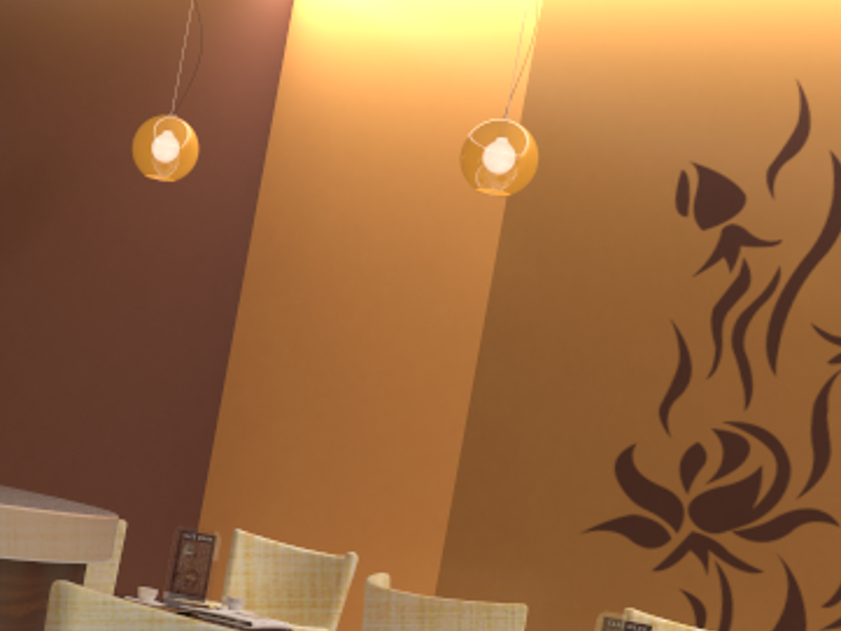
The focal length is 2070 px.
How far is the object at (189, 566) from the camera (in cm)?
837.6
